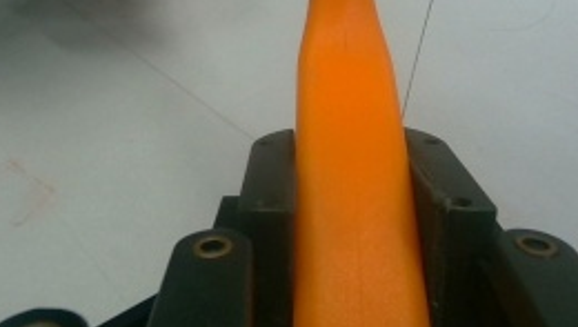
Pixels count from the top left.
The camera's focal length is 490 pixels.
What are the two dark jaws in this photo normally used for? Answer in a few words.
Gripping and holding objects
The handle at pixel <354, 152> vs the spot at <54, 234>, which is nearer the lens?
handle at pixel <354, 152>
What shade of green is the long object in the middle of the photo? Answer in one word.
Orange
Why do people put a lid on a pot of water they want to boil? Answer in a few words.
To keep the heat in
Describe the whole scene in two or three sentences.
A long, smooth orange object sits between the two black jaws of a gripper. Behind it is a pale, mostly plain surface with some thin dark lines and a faint reddish mark on the left.
What's the spatial distance between the spot at <316, 276> and the handle at pixel <354, 152> (millimetres)? Roughly is fine. Number only.
25
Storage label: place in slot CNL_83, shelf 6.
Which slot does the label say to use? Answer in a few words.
Slot CNL_83
What's the distance to the spot at <154, 261> from the camera position (millimetres)? Roughly is fine. Number only.
213
how far away is the spot at <345, 132> from the camera in this shot
In millimetres, please. Roughly is fine. Number only.
94
